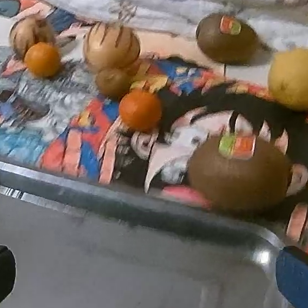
Query: What's the minimum gripper opening that fits around the brown stickered kiwi-like fruit at [239, 170]?
Result: 0.064 metres or so.
Query: I'd like the distance from the camera to the rectangular grey metal tray at [87, 266].
Result: It's about 0.224 metres away.
Query: Which object lies further away from the lens, the brown stickered kiwi-like fruit at [239, 170] or the small orange tangerine at [139, 110]?
Result: The small orange tangerine is deeper.
